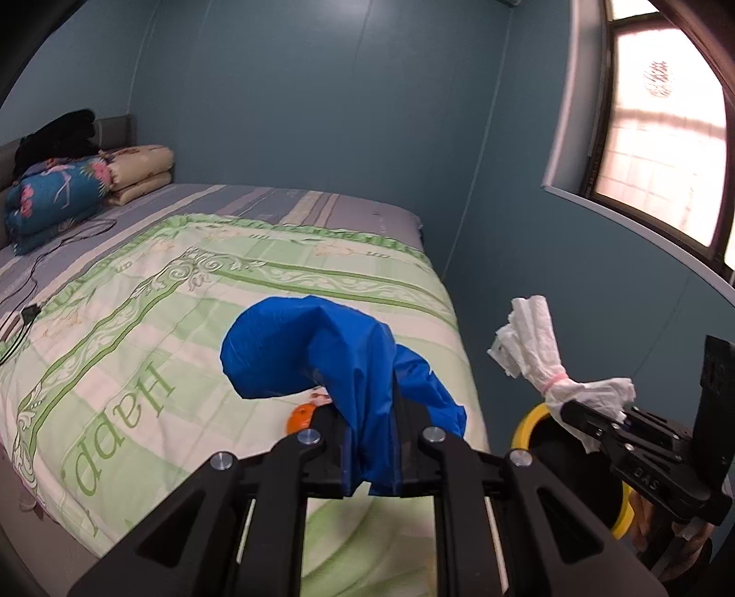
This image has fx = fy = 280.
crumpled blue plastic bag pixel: (317, 348)
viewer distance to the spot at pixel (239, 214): 106.0 centimetres
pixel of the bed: (137, 294)
